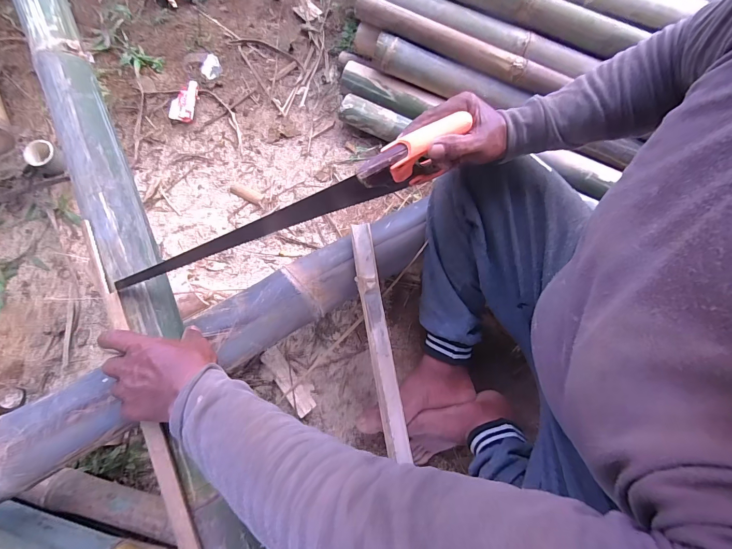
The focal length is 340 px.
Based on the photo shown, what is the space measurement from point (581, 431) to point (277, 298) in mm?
391

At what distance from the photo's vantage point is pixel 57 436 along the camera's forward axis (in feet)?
1.358

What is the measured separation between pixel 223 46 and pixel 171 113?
0.704 ft

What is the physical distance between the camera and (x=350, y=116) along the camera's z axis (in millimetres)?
702

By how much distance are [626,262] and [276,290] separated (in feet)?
1.360

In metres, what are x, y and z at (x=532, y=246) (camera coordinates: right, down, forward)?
(0.225, -0.038, 0.459)

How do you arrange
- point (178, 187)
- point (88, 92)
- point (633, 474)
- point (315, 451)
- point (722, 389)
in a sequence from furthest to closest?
point (178, 187)
point (88, 92)
point (315, 451)
point (633, 474)
point (722, 389)

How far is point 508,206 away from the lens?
1.497 feet

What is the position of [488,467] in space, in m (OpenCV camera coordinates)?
(0.166, 0.263, 0.461)

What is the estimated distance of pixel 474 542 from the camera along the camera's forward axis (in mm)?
153

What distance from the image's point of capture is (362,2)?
64.0 cm

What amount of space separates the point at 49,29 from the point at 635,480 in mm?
809

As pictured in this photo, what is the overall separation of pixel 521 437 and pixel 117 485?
64.7 cm

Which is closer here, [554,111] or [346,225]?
[554,111]

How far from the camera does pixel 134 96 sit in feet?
2.509

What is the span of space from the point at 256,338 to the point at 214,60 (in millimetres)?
680

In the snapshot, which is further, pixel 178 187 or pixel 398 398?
pixel 178 187

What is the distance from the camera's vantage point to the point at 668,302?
175mm

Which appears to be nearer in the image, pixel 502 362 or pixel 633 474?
pixel 633 474

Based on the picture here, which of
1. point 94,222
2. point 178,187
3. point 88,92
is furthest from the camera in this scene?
point 178,187

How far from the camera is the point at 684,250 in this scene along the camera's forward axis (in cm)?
17.4

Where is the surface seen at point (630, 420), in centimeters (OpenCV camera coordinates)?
(13.3, 7.4, 17.2)

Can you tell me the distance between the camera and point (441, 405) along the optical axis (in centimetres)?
57.6
